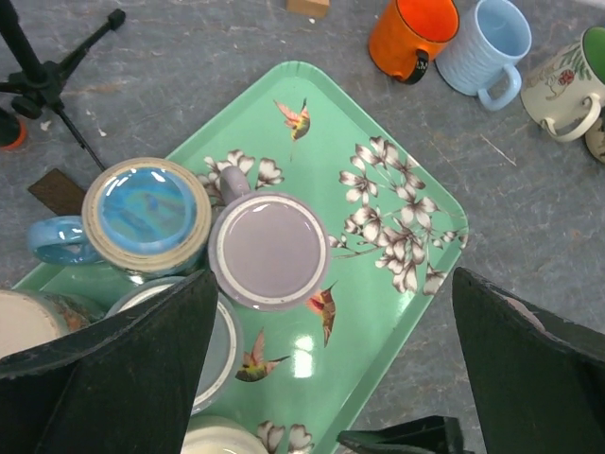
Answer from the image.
Question: Report the point-to-point distance between the blue mug at x=146, y=210 and pixel x=323, y=172. Report lengths in millimeters. Format: JSON
Answer: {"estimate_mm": 226}

Question: From where this photo was taken, how far away is the blue mug at x=146, y=210, in millimeters? Format: JSON
Answer: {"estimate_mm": 289}

Question: Which one's nearer, the lilac mug at x=268, y=250 or pixel x=196, y=57? Format: JSON
Answer: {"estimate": "lilac mug at x=268, y=250"}

Question: How far off is pixel x=327, y=171 from whoever took this picture, in millimeters? Format: JSON
Answer: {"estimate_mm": 468}

Question: Can you tell if pixel x=323, y=172 is more than 760 mm away from the camera? Format: JSON
Answer: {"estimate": false}

Question: Now find how far the lilac mug at x=268, y=250 is from pixel x=95, y=258. Report lengths in millimeters. Format: JSON
Answer: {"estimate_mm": 146}

